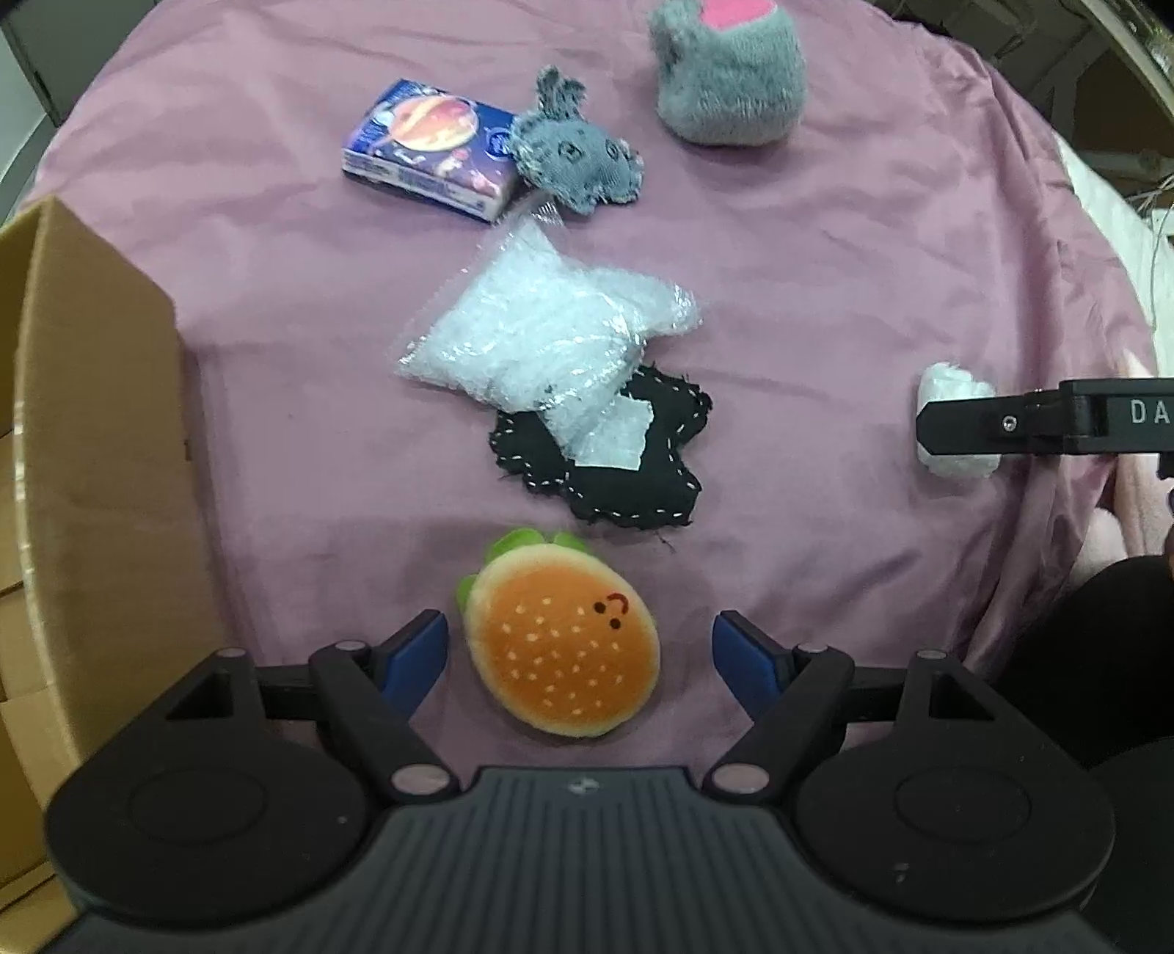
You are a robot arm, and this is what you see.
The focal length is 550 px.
If the arm picks up the grey plush slipper and sets it down on the blue tissue pack, is its sideways motion in the image rightward? -> no
If this photo were flipped top-to-bottom, would the blue tissue pack appear to the left or right of the grey plush slipper? -> left
